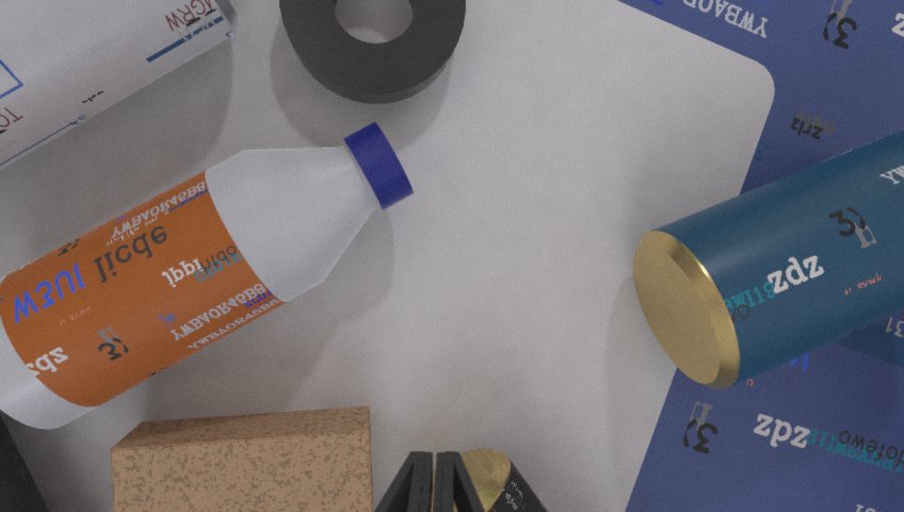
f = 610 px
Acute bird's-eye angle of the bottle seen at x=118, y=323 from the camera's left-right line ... 29 deg
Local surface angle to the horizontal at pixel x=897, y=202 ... 28 deg
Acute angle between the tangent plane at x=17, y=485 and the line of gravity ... 2 deg
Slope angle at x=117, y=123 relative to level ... 0 deg
